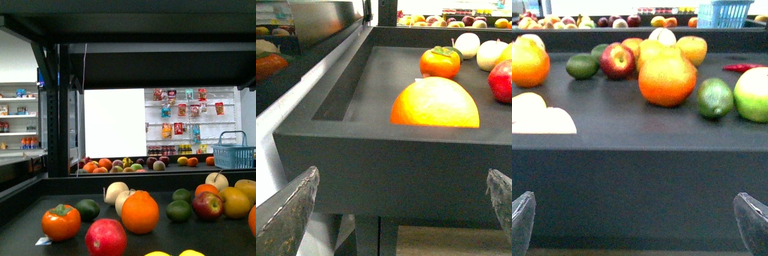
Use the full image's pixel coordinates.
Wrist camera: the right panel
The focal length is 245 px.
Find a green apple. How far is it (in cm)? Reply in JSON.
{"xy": [765, 94], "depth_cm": 33.1}
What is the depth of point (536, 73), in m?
0.507
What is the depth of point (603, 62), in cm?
53.8
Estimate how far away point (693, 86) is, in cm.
40.7
